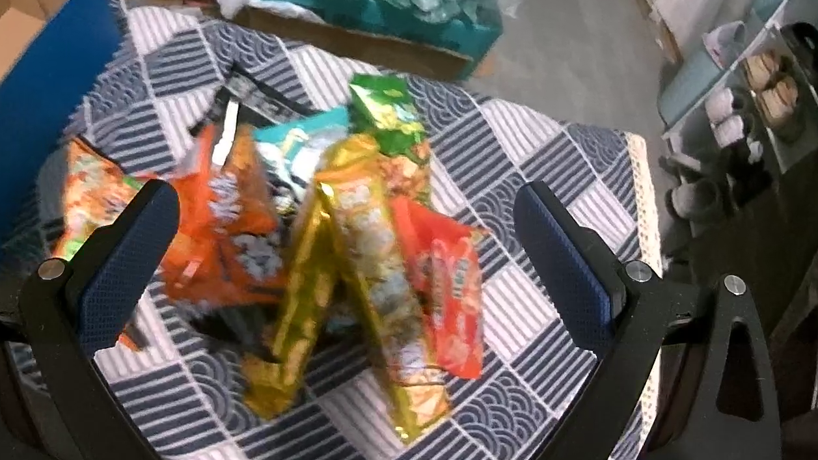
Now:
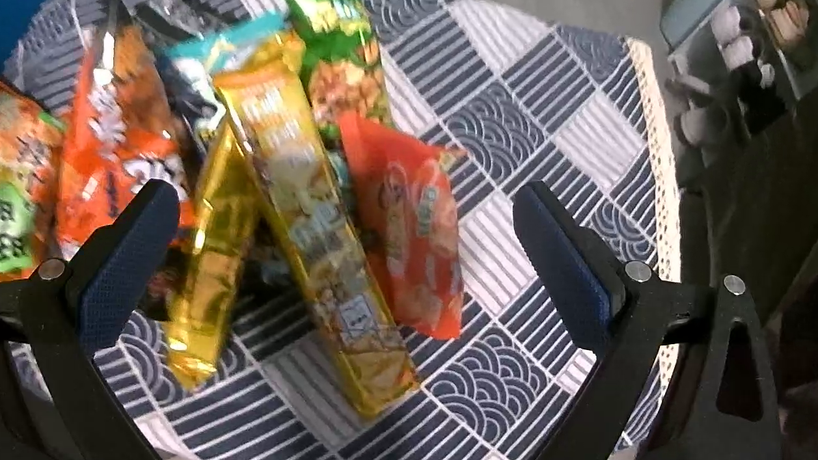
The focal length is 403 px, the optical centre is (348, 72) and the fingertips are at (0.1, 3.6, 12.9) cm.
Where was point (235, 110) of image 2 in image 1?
[333, 200]
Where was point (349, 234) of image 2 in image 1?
[410, 295]
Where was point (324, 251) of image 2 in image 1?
[393, 308]
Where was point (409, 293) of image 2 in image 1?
[445, 341]
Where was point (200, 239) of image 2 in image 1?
[291, 298]
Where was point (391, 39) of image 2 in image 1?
[432, 134]
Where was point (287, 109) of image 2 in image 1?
[372, 200]
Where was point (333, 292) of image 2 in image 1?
[397, 339]
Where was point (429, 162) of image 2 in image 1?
[464, 239]
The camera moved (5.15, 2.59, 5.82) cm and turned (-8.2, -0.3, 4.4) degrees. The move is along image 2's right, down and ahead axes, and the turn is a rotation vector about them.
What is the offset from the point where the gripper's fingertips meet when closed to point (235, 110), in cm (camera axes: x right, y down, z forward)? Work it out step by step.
In image 1: (333, 200)
Lens distortion: small
Corrected for the turn = (333, 200) rotated by (8.2, 0.3, -4.4) degrees = (343, 140)
Parallax in x = 343 − 235 = 108 px
Pixels from centre = 343 − 348 = -5 px
Depth = (focal length × move right − pixels from centre × move ahead) ÷ parallax = (403 × 5.15 − (-5) × 5.82) ÷ 108 = (2075.45 − (-29.1)) ÷ 108 = 2104.55 ÷ 108 = 19.5 cm
Right of the camera ≈ -5.7 cm
Down from the camera ≈ 1.9 cm
From the fingertips = (right, down, depth) − fingertips = (-5.7, 1.9, 19.5) − (0.1, 3.6, 12.9) = (-5.8, -1.7, 6.6) cm
If I closed now, would that point be between the fingertips? no
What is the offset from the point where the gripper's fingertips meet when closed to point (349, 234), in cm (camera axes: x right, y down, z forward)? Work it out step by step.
In image 1: (410, 295)
Lens distortion: too large to triangulate
Depth ≈ 19.2 cm
Right of the camera ≈ 0.1 cm
Down from the camera ≈ 8.2 cm
From the fingertips = (right, down, depth) − fingertips = (0.1, 8.2, 19.2) − (0.1, 3.6, 12.9) = (0.0, 4.6, 6.3) cm
If I closed now, would that point be between the fingertips? no
